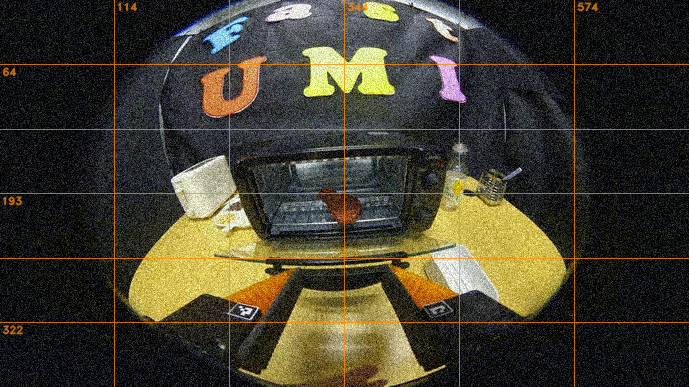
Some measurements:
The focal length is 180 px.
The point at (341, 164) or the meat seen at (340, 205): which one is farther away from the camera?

The point at (341, 164)

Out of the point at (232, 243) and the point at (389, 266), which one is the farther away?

The point at (232, 243)

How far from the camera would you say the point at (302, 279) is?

129 millimeters

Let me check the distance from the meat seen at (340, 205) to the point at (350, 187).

127 millimeters

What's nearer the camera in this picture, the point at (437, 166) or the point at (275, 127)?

The point at (437, 166)

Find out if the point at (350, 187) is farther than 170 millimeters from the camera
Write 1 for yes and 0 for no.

1

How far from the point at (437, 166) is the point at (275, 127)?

527 millimeters

